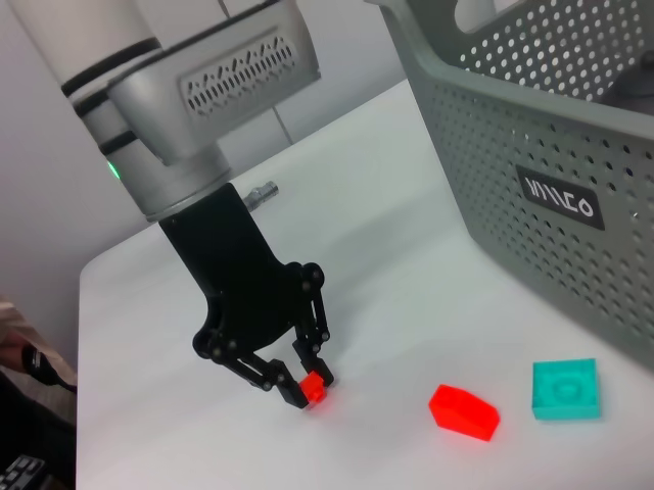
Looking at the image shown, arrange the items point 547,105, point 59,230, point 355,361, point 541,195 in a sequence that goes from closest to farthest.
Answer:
point 547,105
point 541,195
point 355,361
point 59,230

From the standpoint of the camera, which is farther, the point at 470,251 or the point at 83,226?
the point at 83,226

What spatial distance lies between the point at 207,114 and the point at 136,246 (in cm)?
46.9

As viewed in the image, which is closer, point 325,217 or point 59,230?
point 325,217

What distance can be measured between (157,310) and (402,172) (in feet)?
0.858

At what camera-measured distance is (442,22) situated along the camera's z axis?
419 millimetres

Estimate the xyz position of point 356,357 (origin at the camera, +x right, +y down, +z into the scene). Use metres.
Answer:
(0.015, 0.073, 0.412)

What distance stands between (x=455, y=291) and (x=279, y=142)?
0.437 meters

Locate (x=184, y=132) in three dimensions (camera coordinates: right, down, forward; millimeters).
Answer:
(-66, -52, 275)

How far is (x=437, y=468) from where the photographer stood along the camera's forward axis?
32.1 centimetres

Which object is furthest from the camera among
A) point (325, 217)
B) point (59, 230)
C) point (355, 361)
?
point (59, 230)

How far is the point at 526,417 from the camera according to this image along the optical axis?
1.061ft

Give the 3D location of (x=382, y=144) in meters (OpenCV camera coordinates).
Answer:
(0.052, -0.109, 0.649)

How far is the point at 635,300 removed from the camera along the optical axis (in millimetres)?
282

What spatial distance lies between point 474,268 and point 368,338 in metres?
0.089

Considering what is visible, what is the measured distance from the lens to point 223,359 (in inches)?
13.35

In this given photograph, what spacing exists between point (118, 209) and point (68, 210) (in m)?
0.053

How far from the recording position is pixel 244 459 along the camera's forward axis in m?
0.383

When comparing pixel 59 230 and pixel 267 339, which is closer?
pixel 267 339

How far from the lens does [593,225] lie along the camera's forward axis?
278mm

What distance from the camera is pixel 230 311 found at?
0.338 m

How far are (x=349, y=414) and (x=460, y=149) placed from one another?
172 mm

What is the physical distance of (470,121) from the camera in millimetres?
331
